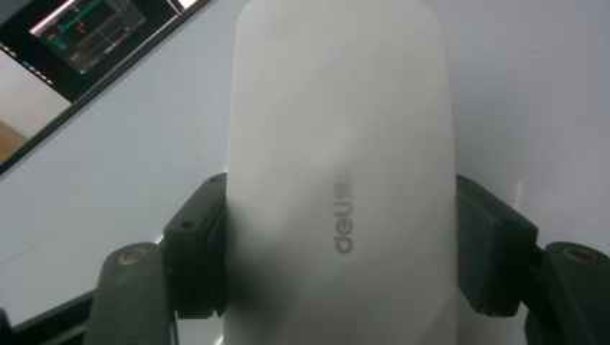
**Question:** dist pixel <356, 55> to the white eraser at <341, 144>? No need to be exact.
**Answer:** about 0.03 m

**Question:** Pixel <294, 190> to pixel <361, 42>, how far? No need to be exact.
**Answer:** about 0.05 m

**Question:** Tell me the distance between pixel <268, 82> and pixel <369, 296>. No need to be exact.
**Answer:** about 0.07 m

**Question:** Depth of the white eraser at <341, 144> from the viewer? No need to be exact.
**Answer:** about 0.09 m

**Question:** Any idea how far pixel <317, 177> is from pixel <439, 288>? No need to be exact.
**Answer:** about 0.04 m

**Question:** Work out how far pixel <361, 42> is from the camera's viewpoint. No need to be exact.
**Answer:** about 0.09 m

